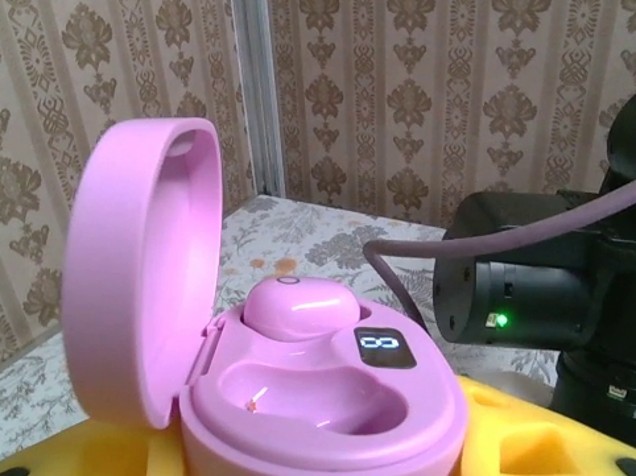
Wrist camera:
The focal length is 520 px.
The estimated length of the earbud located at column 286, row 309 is twenty millimetres.
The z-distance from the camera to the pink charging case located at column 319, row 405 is seventy-one millimetres.
